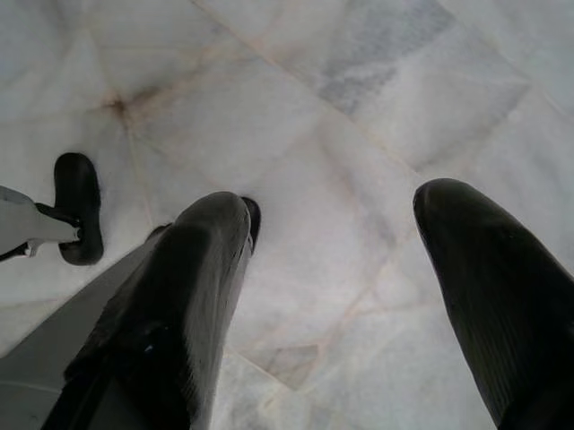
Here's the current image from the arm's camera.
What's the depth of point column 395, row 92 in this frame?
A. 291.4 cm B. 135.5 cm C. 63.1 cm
C
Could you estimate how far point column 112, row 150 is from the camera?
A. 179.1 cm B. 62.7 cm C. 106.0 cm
B
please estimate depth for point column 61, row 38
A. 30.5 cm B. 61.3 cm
B
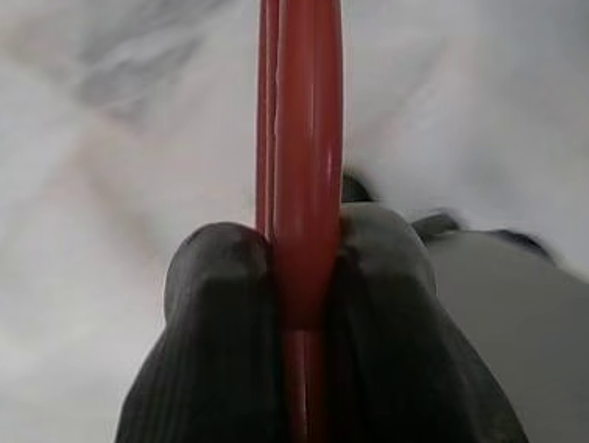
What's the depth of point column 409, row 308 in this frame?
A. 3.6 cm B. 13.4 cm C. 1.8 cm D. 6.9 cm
D
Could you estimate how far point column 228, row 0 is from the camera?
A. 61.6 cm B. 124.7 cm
A
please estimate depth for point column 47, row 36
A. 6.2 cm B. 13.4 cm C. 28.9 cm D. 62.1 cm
D
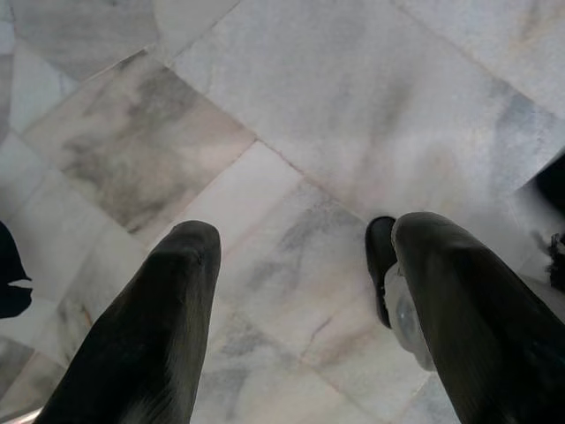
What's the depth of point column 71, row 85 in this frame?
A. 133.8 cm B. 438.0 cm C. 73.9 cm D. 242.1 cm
C
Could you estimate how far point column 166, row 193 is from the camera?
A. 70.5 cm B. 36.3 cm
A
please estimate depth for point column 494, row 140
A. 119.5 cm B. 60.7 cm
B
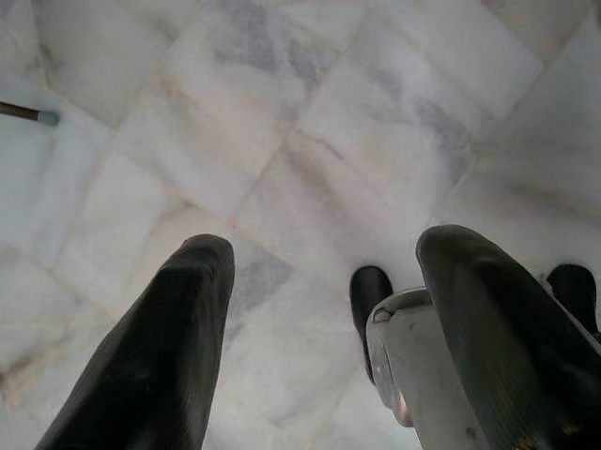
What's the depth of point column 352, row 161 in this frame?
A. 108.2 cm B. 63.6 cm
B
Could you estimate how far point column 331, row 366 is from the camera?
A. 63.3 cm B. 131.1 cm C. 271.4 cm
A
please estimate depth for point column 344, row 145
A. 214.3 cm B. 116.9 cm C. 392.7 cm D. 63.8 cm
D
